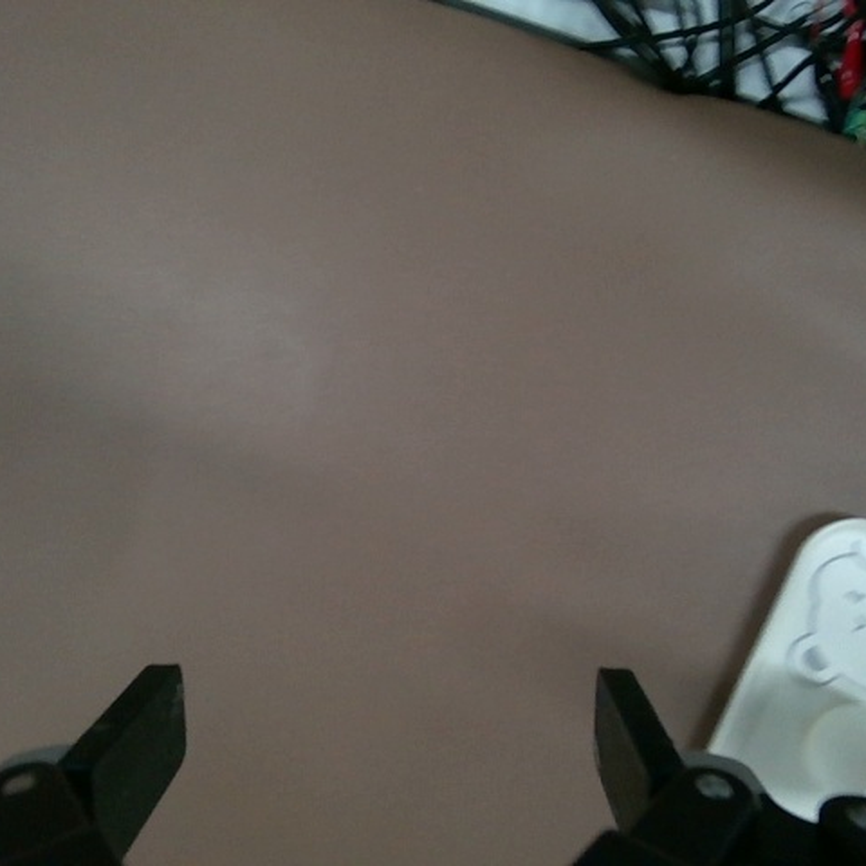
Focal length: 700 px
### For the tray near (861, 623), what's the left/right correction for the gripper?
Right: 10.3 inches

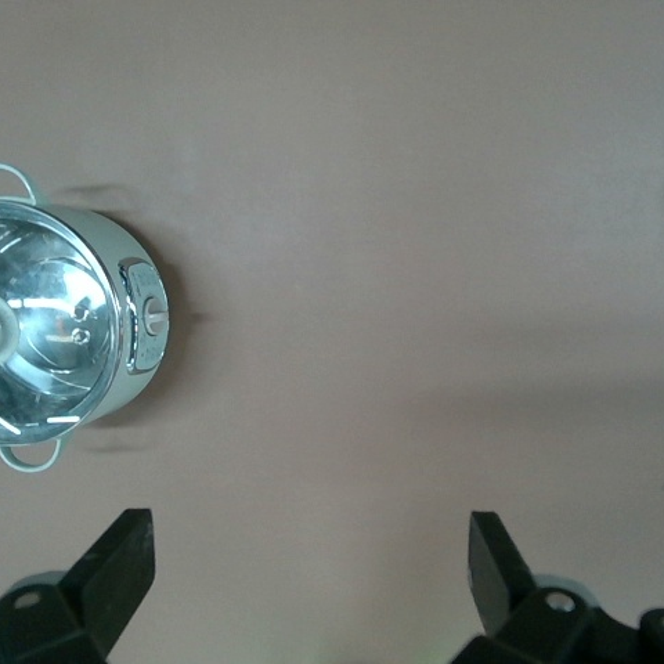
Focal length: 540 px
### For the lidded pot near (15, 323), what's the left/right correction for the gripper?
Left: 11.6 inches

